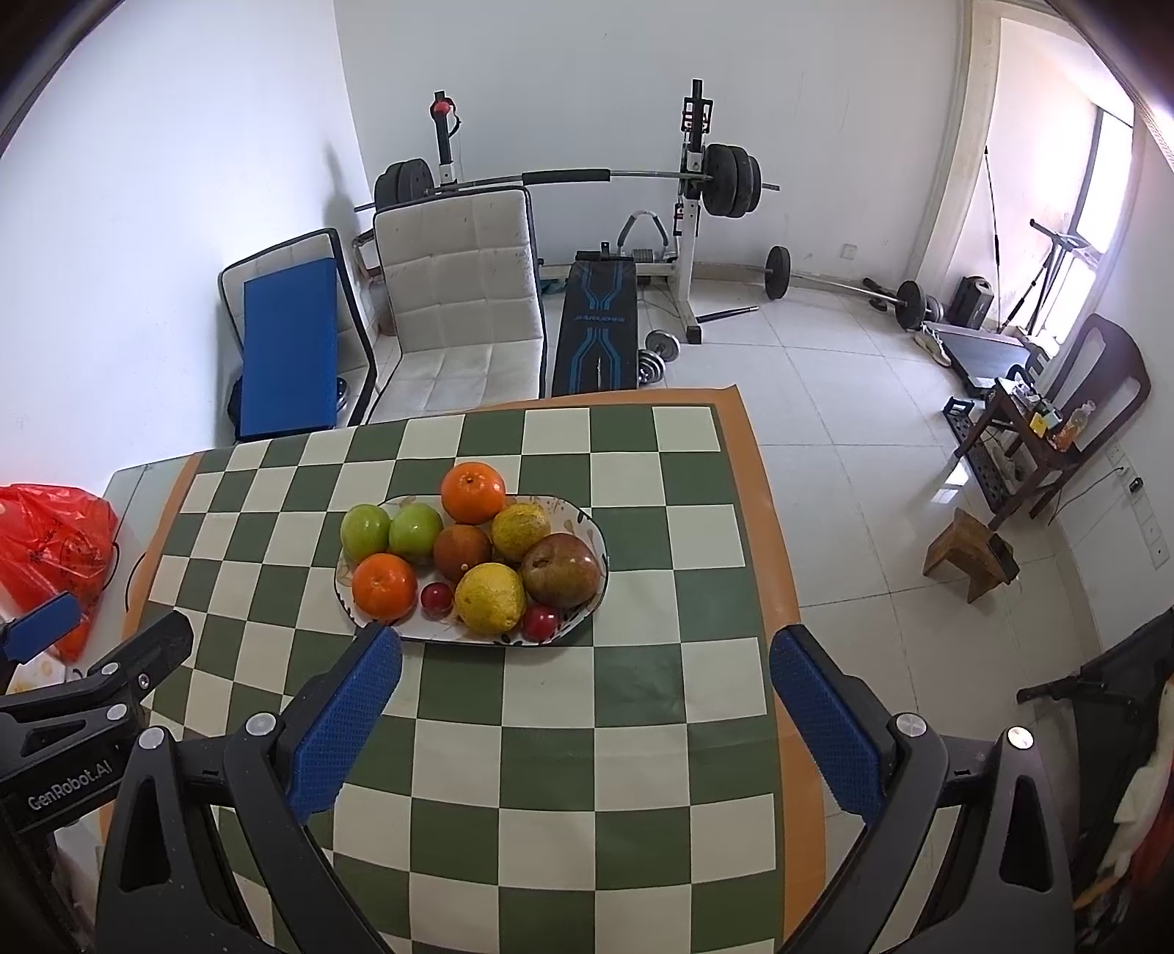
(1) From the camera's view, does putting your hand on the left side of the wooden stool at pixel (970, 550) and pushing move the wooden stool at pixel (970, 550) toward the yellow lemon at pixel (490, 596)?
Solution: no
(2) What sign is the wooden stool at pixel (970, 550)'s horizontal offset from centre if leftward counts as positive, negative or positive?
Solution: negative
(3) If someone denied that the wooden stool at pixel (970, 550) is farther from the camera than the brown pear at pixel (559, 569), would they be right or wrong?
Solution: wrong
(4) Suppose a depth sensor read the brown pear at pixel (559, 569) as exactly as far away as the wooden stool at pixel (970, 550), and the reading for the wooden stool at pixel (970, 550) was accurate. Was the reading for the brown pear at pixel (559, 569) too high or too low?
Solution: too high
